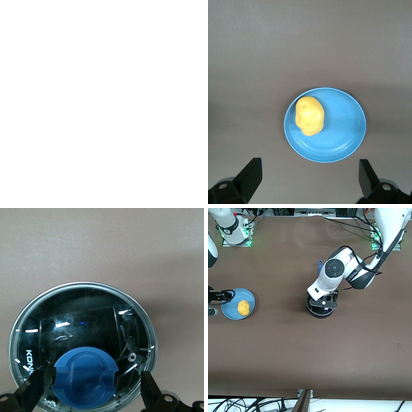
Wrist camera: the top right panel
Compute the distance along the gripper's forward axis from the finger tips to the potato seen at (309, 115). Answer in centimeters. approx. 20.4 cm
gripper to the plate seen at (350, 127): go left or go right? right
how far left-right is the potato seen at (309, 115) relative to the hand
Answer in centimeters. left by 1.7 cm
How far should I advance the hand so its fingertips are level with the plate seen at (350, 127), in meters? approx. 0.254 m
